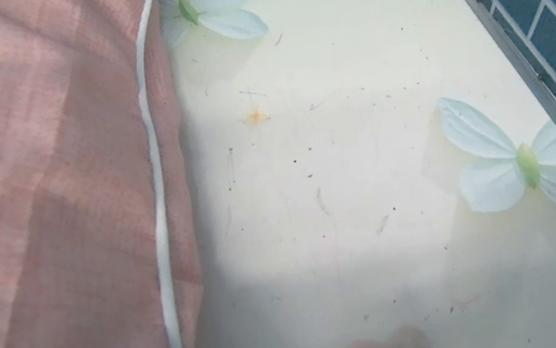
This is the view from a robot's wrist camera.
the surface at (x=362, y=22) vs the surface at (x=4, y=65) farther ... the surface at (x=362, y=22)
the surface at (x=7, y=155) vs the surface at (x=444, y=30) farther ... the surface at (x=444, y=30)
the surface at (x=223, y=226) vs the surface at (x=466, y=308) farther ... the surface at (x=223, y=226)
the surface at (x=73, y=225) distance from lens ... 6 inches
